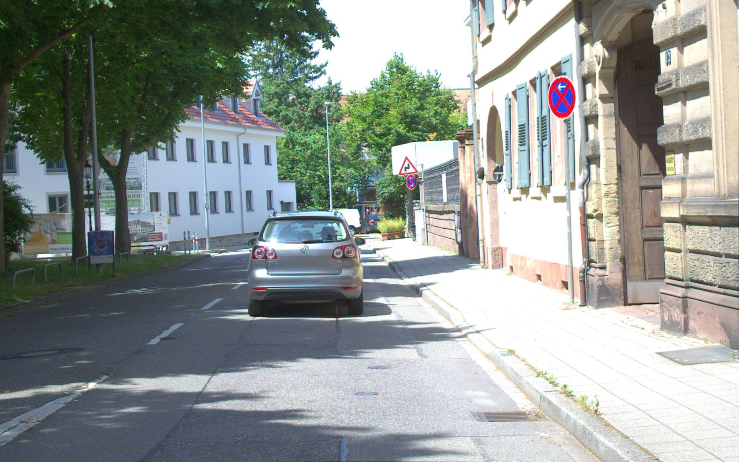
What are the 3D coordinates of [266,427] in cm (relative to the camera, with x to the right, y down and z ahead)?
(-74, 147, 970)

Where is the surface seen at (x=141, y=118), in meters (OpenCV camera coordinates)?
(-7.98, -3.80, 46.76)

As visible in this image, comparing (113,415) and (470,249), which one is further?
(470,249)

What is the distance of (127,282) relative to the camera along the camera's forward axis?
3386 cm

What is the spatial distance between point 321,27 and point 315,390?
66.9 feet

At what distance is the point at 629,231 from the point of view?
17.4 m

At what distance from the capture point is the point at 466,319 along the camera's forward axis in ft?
60.7

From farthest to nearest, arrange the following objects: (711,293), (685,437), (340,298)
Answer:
(340,298) → (711,293) → (685,437)

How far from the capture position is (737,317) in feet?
39.8

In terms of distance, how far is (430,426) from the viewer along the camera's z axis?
9801 millimetres

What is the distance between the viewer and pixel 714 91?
12779mm

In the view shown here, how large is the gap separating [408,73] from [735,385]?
64.6 m

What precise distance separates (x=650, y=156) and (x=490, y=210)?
13862 millimetres

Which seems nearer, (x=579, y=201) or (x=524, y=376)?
(x=524, y=376)

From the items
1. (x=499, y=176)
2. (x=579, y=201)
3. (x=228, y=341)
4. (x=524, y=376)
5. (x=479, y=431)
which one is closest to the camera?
(x=479, y=431)

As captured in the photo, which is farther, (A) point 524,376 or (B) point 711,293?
(B) point 711,293

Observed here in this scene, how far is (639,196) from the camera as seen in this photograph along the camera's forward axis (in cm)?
1741

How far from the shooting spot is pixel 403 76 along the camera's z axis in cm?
7484

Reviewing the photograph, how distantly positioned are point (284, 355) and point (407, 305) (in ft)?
28.4

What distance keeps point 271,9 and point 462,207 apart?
12637mm

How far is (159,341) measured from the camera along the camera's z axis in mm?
16374

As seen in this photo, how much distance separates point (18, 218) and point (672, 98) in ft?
75.0

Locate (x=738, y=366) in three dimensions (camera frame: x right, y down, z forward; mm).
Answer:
(3226, 1210, 11442)
